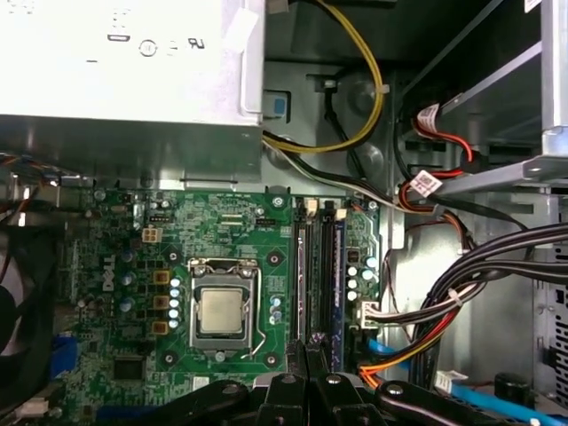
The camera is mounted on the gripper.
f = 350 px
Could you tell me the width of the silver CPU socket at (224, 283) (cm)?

4.8

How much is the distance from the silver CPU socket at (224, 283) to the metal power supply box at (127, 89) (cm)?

16.4

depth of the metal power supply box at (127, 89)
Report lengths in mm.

124

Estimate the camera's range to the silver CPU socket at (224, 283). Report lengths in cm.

25.8

